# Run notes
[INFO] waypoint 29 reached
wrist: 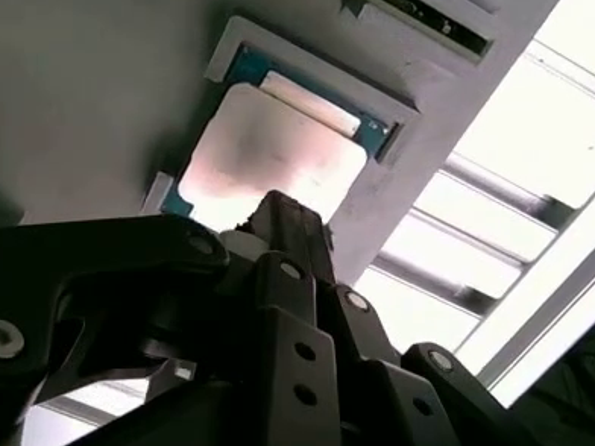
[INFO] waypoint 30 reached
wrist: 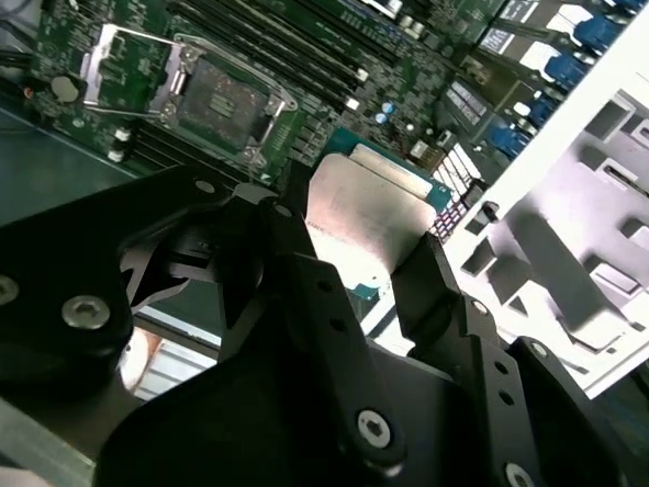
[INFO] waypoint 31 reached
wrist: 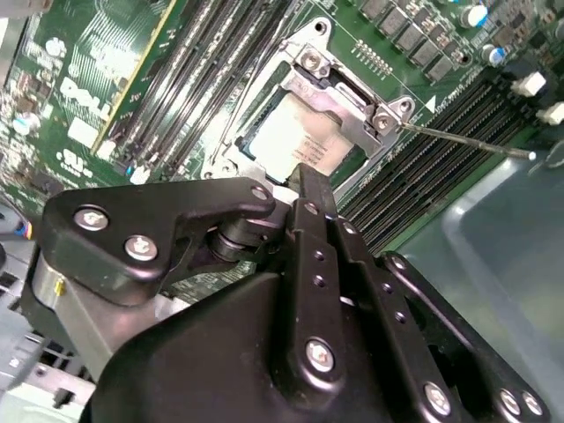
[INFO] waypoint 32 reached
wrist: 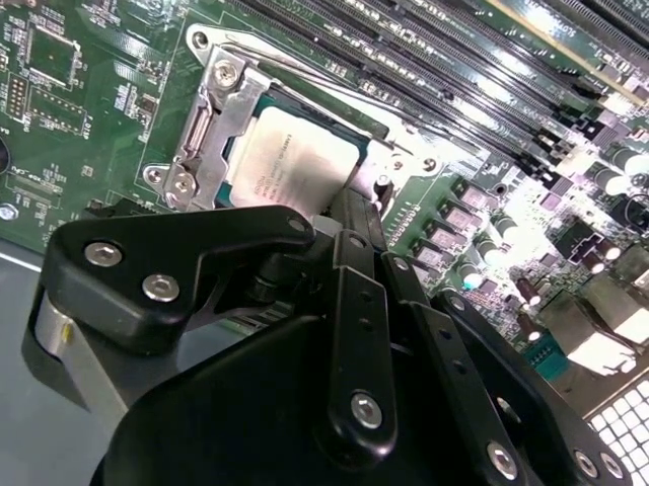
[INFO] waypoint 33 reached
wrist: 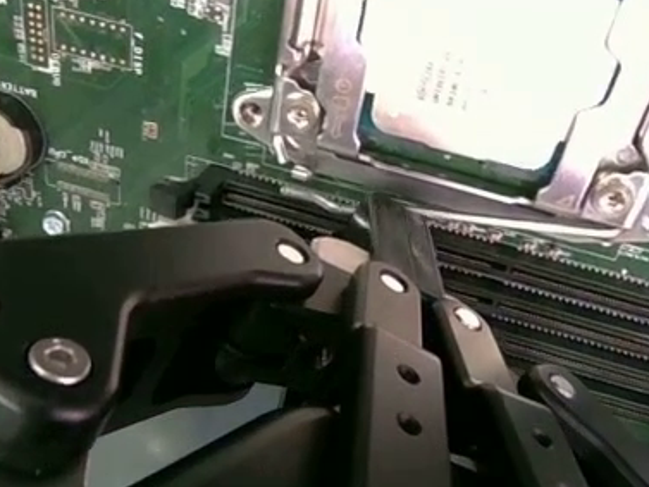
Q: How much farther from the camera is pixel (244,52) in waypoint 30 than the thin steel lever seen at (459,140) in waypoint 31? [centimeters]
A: 18.8
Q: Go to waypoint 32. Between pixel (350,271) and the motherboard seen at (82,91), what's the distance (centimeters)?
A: 12.4
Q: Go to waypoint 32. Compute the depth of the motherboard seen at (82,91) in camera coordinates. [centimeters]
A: 14.8
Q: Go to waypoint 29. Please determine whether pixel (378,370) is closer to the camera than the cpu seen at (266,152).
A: Yes.
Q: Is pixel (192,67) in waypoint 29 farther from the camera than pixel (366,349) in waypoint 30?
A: Yes.
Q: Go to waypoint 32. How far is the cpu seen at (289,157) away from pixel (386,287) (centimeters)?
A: 6.3
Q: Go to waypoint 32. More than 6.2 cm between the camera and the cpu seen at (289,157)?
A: Yes.
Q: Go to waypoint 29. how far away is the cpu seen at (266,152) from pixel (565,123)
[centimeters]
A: 9.2
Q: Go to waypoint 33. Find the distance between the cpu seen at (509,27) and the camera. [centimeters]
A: 13.2
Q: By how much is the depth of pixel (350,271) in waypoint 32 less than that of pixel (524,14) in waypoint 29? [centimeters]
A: 6.7
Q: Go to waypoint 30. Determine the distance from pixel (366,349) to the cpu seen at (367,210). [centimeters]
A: 7.6
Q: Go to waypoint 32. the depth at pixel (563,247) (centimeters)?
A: 17.3
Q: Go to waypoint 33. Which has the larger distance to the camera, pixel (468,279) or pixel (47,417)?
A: pixel (468,279)
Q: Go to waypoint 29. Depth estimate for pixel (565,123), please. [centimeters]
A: 18.9
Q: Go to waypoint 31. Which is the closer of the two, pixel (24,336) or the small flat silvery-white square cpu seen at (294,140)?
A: small flat silvery-white square cpu seen at (294,140)
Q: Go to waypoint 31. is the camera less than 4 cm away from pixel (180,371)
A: No.
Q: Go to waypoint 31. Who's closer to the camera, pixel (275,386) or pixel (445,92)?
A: pixel (275,386)
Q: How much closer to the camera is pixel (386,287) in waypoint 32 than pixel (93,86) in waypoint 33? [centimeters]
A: 5.2
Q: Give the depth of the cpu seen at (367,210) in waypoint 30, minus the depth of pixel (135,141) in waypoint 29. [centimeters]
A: -3.2
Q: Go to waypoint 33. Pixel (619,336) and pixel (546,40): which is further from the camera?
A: pixel (619,336)
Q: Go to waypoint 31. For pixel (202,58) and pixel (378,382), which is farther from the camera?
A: pixel (202,58)
